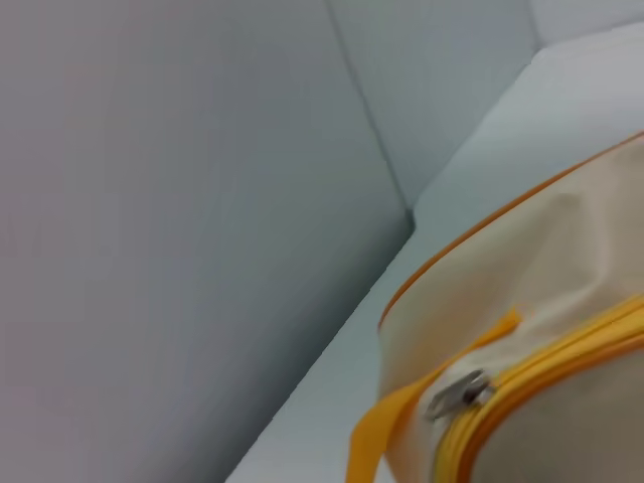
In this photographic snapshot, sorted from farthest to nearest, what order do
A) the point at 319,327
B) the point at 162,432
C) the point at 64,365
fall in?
the point at 319,327 > the point at 162,432 > the point at 64,365

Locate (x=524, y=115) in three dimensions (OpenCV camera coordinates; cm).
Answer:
(21.8, -13.4, 64.2)

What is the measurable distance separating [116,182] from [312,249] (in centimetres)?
16.9

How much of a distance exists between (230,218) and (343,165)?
132mm

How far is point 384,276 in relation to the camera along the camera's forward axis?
1.598 ft

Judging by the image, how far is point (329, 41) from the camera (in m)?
0.49

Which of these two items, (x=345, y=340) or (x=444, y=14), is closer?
(x=345, y=340)

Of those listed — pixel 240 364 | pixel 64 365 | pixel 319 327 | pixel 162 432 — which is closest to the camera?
pixel 64 365

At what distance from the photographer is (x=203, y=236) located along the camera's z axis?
39.0 centimetres

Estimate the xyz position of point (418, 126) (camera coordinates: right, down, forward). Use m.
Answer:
(0.099, -0.114, 0.591)

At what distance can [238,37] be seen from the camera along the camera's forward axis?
0.42 m

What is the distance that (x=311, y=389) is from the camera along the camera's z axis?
0.40m

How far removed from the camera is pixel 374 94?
1.772 feet

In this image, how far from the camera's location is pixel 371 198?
20.82 inches

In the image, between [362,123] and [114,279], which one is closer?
[114,279]

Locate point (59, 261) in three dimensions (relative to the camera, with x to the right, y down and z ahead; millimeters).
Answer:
(-132, 9, 320)

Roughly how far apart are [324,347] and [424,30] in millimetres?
336

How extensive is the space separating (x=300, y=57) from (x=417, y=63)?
171mm

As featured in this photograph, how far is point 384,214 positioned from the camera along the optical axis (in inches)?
21.35

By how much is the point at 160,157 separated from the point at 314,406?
181mm

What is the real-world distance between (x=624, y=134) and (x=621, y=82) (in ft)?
0.41

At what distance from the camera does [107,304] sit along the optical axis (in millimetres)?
339
